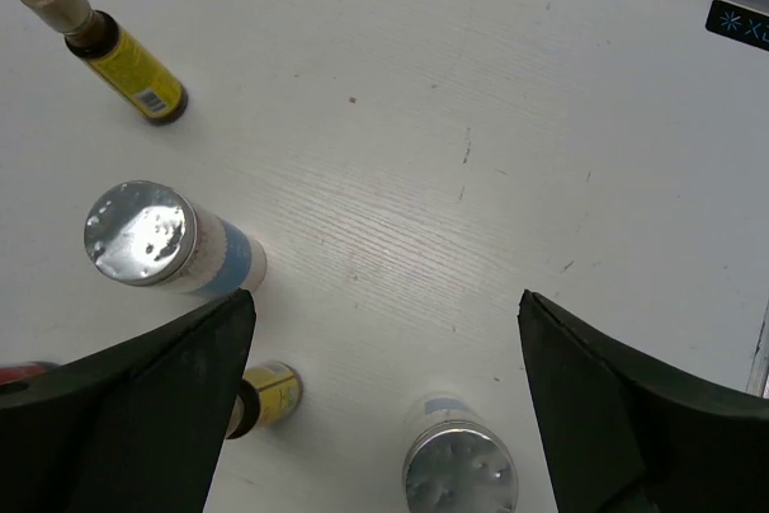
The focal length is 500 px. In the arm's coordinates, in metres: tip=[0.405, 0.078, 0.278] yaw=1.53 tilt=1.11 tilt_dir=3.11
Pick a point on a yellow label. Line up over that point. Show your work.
Yellow label: at (131, 69)
Going straight down, the gripper lands at: (401, 337)
Gap right in the picture ≈ -0.201 m
Gap up in the picture ≈ 0.190 m
Picture right, in the arm's axes = (cos(yaw), sin(yaw)) = (cos(1.53), sin(1.53)) = (0.041, 0.999)
Picture up, in the arm's axes = (-sin(yaw), cos(yaw)) = (-0.999, 0.041)
Move = gap right × picture right + gap up × picture up = -0.201 × (0.041, 0.999) + 0.190 × (-0.999, 0.041) = (-0.198, -0.193) m
Goal = tip + move = (0.405, 0.078) + (-0.198, -0.193) = (0.207, -0.115) m
Length of the move = √((-0.198)² + (-0.193)²) = 0.277 m
Lined up already (within 0.02 m)? 0.277 ≥ 0.02, so no
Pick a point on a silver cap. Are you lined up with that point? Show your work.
Silver cap: at (461, 481)
Going straight down, the gripper lands at: (401, 337)
Gap right in the picture ≈ 0.033 m
Gap up in the picture ≈ -0.077 m
Picture right, in the arm's axes = (cos(yaw), sin(yaw)) = (cos(1.53), sin(1.53)) = (0.041, 0.999)
Picture up, in the arm's axes = (-sin(yaw), cos(yaw)) = (-0.999, 0.041)
Move = gap right × picture right + gap up × picture up = 0.033 × (0.041, 0.999) + (-0.077) × (-0.999, 0.041) = (0.078, 0.030) m
Goal = tip + move = (0.405, 0.078) + (0.078, 0.030) = (0.483, 0.108) m
Length of the move = √(0.078² + 0.030²) = 0.084 m
Lined up (within 0.02 m)? 0.084 ≥ 0.02, so no
